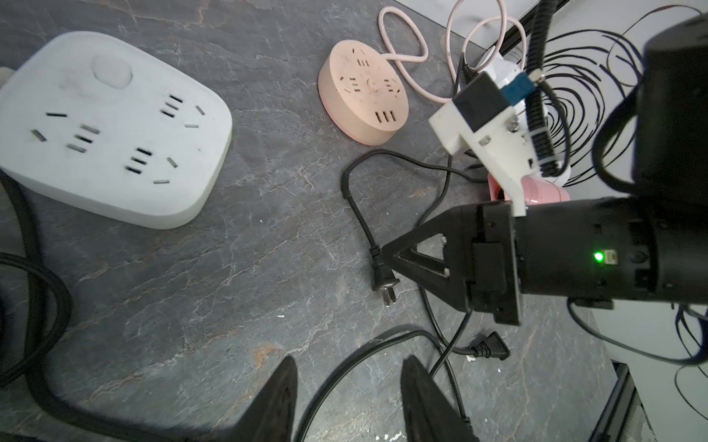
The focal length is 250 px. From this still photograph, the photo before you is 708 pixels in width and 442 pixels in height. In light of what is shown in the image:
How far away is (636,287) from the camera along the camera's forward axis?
12.6cm

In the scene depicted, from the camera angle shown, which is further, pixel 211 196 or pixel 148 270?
pixel 211 196

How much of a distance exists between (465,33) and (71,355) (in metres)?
0.770

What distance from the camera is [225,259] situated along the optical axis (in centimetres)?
18.0

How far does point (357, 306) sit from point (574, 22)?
0.734 meters

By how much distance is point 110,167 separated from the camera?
0.136 metres

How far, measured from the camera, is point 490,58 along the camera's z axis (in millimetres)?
415

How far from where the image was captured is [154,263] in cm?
15.8

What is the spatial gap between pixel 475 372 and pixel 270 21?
428mm

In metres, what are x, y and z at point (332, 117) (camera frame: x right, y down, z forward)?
(-0.020, -0.107, 0.267)

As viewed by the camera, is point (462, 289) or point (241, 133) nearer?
point (462, 289)

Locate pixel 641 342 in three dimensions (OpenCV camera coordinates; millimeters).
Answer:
(580, 222, 494)

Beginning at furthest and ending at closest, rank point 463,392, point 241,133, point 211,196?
1. point 463,392
2. point 241,133
3. point 211,196

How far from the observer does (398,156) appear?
309 mm

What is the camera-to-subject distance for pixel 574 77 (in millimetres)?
538

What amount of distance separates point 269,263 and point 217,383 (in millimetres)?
79

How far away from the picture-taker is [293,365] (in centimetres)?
8.9

